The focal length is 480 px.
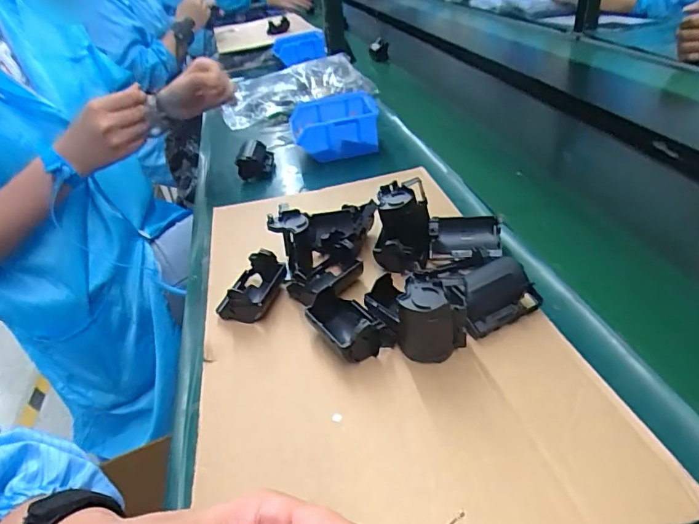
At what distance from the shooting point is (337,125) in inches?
28.53

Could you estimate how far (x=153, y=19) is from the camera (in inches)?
58.59

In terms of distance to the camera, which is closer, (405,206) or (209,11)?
(405,206)

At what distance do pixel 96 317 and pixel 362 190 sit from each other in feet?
1.492

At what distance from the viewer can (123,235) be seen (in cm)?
73.7

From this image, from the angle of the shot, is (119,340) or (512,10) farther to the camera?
(512,10)

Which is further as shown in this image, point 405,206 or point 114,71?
point 114,71

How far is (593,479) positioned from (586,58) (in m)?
1.173

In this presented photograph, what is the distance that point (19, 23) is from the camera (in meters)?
0.708

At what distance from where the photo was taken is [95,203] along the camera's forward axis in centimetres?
71.5

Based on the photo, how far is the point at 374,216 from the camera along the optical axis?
54.3 centimetres

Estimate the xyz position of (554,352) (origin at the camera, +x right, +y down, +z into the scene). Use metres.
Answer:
(0.164, 0.073, 0.383)

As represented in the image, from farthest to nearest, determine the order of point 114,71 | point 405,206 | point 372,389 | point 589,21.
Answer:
point 589,21
point 114,71
point 405,206
point 372,389

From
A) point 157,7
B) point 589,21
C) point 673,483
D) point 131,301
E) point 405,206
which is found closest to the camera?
point 673,483

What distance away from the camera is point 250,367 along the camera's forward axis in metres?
0.415

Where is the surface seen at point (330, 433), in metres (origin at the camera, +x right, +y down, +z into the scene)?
(-0.014, 0.126, 0.349)

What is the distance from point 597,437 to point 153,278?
620 millimetres

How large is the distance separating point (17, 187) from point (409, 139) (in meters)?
0.549

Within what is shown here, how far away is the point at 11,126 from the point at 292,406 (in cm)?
56.0

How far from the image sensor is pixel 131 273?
724 mm

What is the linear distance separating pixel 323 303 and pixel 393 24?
1.710 metres

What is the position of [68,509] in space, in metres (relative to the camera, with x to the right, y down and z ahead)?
(-0.122, 0.108, 0.207)

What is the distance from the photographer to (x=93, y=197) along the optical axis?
0.715 m
